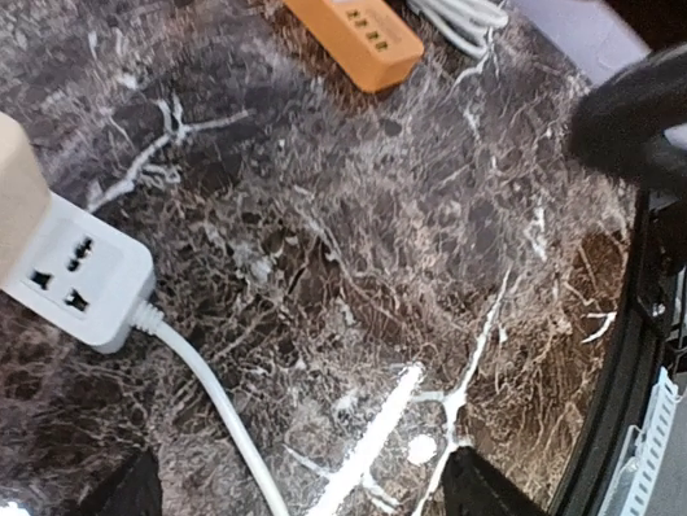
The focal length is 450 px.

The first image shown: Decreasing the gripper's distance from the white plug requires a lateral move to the left.
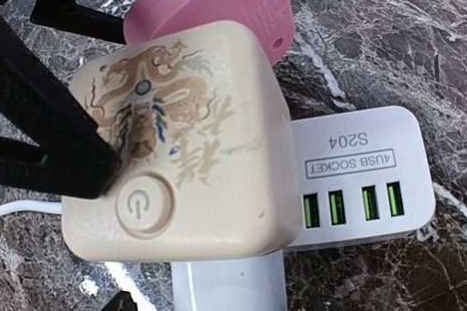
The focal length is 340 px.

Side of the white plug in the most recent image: right.
